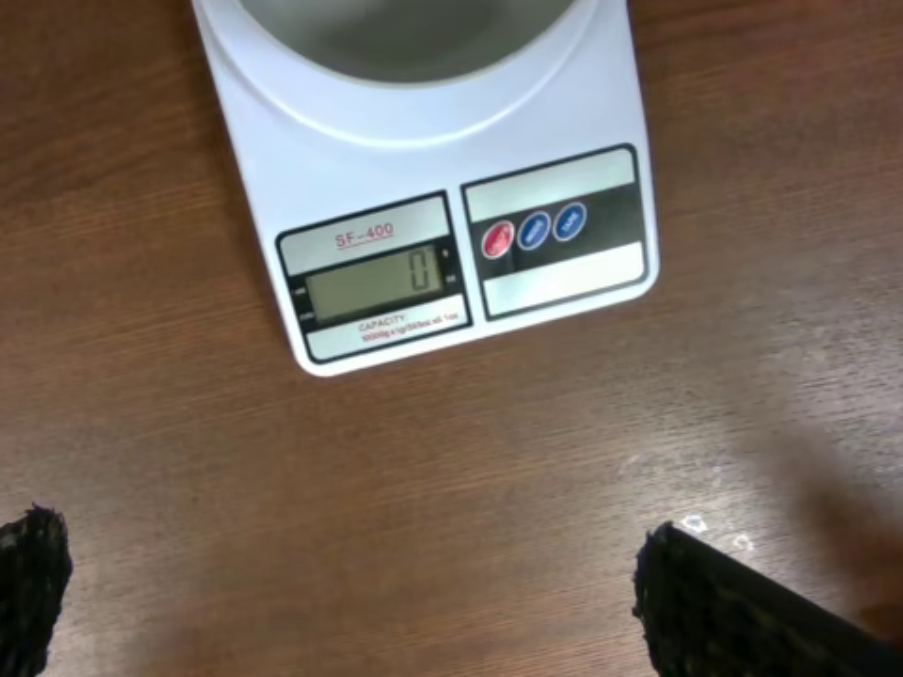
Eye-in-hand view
> Along the line the hand is pointing, how far ahead of the fingertips does the scale seen at <418, 245> lie? Use a full sentence.
The forward offset of the scale seen at <418, 245> from the gripper's fingertips along the gripper's pointing direction is 16.0 cm.
> Do we move right or left to line up with the scale seen at <418, 245>? Use a full sentence.
Relative to the end effector, the scale seen at <418, 245> falls on the right.
